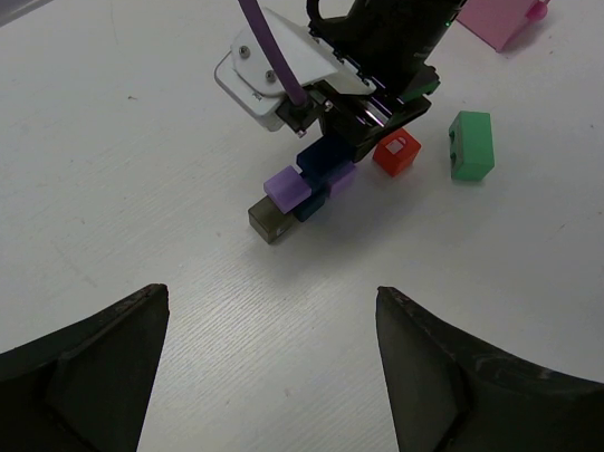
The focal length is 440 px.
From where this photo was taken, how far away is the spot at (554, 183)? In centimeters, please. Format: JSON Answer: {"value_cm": 44.3}
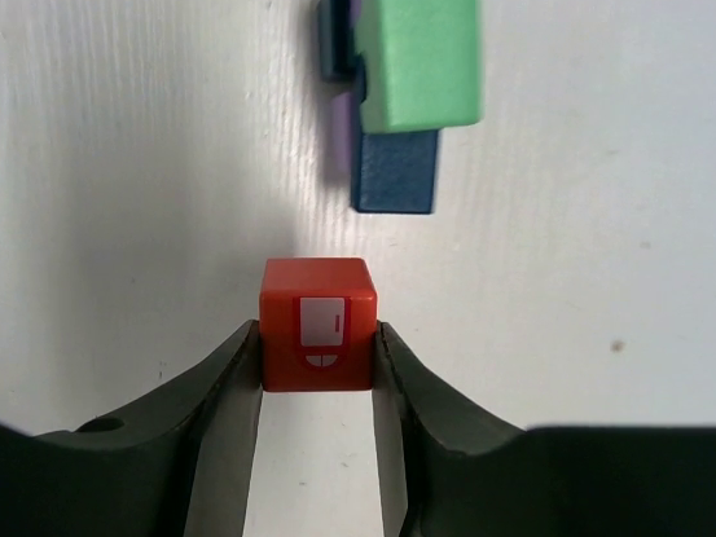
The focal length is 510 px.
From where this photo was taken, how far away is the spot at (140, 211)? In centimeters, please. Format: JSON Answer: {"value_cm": 20.5}
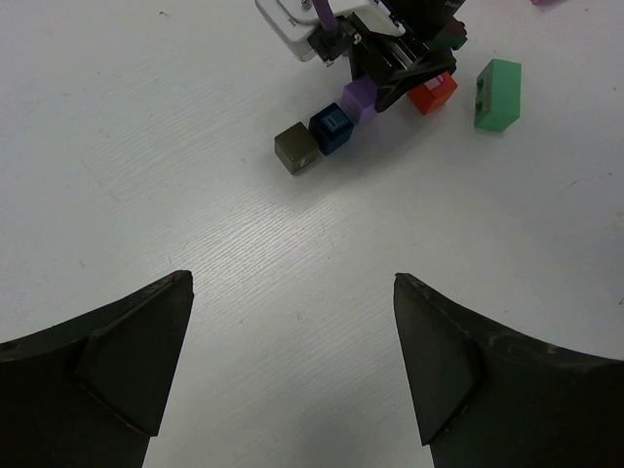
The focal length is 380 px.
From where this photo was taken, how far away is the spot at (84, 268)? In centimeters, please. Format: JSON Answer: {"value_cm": 32.5}
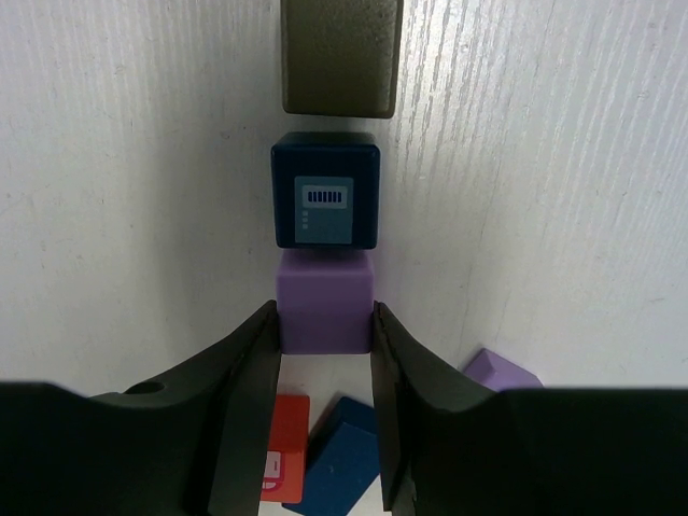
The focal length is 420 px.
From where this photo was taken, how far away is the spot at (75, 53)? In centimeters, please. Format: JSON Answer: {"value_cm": 13.0}
